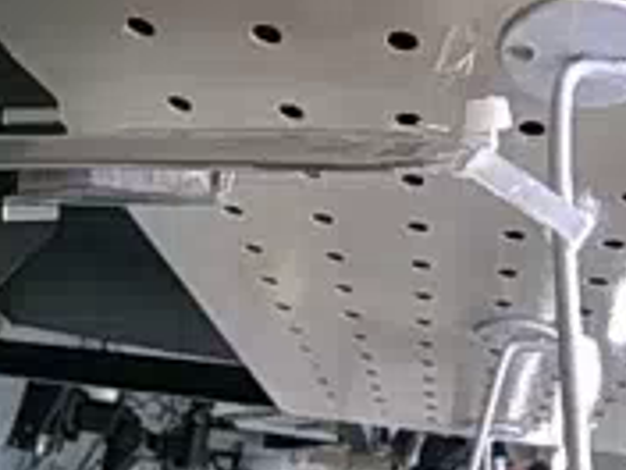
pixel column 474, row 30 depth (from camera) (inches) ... 5.9
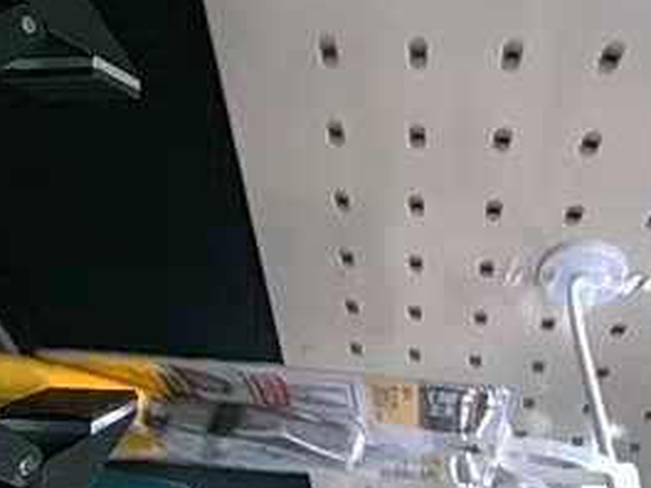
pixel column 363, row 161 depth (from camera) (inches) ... 7.7
